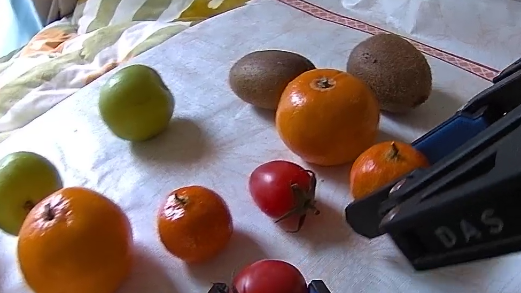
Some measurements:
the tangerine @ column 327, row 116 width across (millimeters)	56
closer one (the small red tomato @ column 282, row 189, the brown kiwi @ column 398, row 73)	small red tomato
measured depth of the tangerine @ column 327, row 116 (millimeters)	202
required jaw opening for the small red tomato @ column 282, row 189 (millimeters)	38
